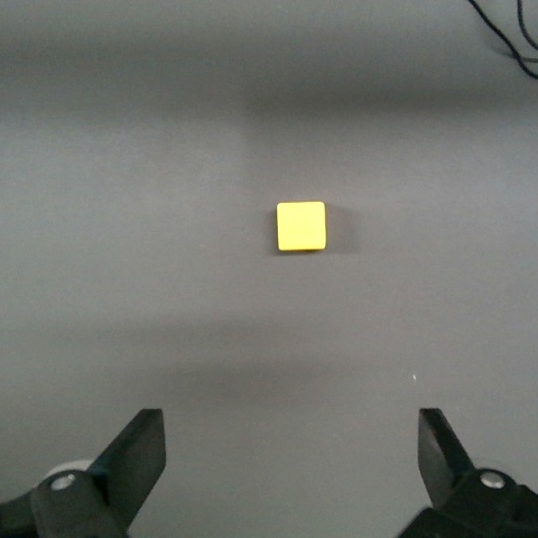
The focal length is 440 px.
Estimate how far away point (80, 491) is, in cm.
10.3
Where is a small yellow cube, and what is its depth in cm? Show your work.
Location: (302, 219)
Opposite edges: (301, 202), (301, 250)
Span in the image = 250 - 202 = 48 px
Physical span: about 5.0 cm
Distance = focal length * physical span / span in the image = 440 * 5.0 / 48 = 45.8 cm
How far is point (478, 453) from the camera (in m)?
0.53
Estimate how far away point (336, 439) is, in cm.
53.8
